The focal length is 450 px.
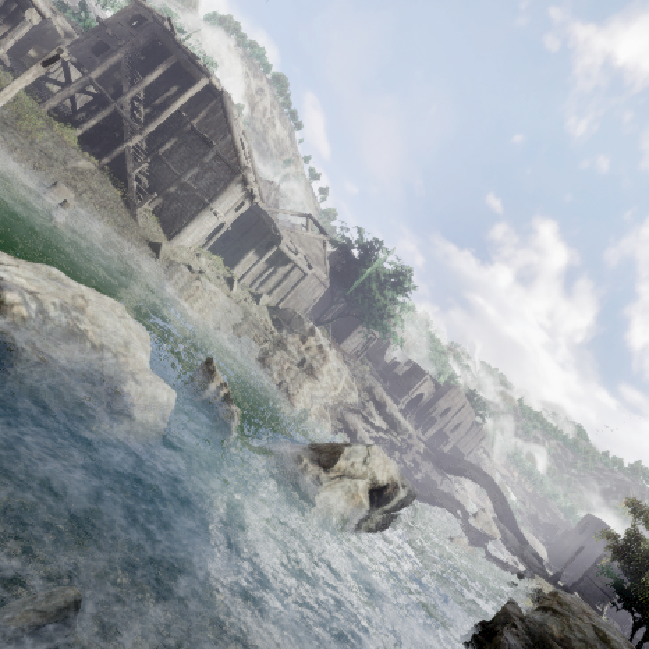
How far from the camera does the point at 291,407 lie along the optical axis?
28.7m

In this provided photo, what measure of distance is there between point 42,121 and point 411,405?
54844 millimetres

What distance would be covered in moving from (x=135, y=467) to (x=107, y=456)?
76 centimetres

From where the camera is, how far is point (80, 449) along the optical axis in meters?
10.2

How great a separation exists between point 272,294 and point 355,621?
31.6 meters

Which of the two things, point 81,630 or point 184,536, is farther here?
point 184,536

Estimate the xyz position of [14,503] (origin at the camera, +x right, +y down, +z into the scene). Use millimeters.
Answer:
(-4833, 2813, 7693)

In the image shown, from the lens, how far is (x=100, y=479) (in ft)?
32.2

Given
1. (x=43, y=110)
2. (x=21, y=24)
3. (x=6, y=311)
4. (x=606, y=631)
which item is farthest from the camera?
(x=43, y=110)

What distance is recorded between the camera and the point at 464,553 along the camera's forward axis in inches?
1178

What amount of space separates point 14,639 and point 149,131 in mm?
28074

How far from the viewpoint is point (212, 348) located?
2450cm

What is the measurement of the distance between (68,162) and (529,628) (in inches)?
1179

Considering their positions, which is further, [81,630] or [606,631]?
[606,631]

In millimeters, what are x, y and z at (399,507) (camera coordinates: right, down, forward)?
(3467, 8256, 20124)

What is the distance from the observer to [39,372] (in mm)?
10150

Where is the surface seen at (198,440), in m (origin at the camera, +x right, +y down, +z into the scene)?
(-4.01, 3.77, 15.17)

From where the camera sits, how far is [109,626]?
6700mm

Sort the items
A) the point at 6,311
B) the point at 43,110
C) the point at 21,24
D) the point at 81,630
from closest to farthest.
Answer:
1. the point at 81,630
2. the point at 6,311
3. the point at 21,24
4. the point at 43,110

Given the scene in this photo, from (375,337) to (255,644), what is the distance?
5424 centimetres

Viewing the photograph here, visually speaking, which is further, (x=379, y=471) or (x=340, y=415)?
(x=340, y=415)

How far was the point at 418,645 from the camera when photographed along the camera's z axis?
1327cm

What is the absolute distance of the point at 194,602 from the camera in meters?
8.44
